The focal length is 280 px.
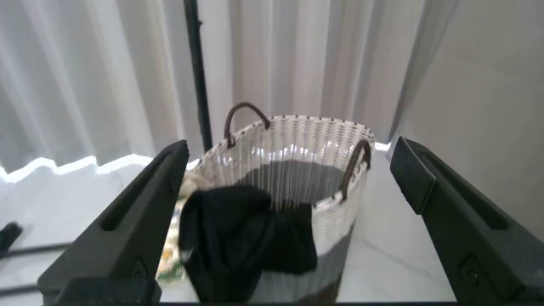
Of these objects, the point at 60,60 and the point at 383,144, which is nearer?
the point at 60,60

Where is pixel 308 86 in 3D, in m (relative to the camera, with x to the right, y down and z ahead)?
(0.169, -0.290, 1.182)

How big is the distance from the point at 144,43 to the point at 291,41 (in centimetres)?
53.0

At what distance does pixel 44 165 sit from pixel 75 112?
1.159 ft

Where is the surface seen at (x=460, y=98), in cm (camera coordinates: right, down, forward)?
(74.6, -21.6, 105.7)

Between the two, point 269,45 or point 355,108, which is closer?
point 269,45

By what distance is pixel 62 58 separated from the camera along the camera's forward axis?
0.938 metres

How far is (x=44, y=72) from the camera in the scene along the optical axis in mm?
969

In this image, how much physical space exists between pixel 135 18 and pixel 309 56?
64.4 centimetres

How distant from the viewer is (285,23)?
100.7 centimetres

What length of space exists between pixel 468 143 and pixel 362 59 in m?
0.532

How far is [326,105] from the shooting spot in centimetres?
126.0

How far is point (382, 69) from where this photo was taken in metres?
1.224

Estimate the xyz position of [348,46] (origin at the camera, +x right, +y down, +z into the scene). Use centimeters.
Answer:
(32.7, -44.3, 112.6)

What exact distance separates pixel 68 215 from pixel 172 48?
0.732 m

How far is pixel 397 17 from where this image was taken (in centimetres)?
110.6

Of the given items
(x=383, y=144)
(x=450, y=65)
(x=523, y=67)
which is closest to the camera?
(x=523, y=67)

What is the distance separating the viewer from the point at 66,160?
1210mm

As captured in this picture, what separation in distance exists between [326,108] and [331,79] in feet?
0.464

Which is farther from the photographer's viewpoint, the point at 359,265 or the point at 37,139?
the point at 37,139

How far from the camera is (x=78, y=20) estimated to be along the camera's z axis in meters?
0.906

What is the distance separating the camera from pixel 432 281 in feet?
2.812

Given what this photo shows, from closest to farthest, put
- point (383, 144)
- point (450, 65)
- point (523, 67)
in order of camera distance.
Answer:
point (523, 67) → point (450, 65) → point (383, 144)
